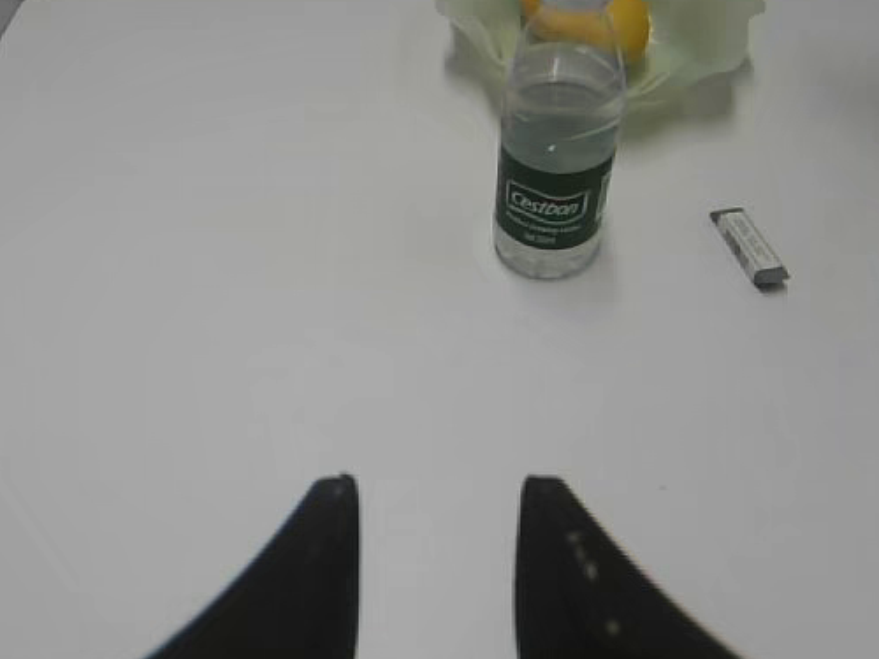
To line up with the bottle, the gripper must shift right.
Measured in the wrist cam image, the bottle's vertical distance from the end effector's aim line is 10 mm up.
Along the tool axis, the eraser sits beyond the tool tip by 361 mm.
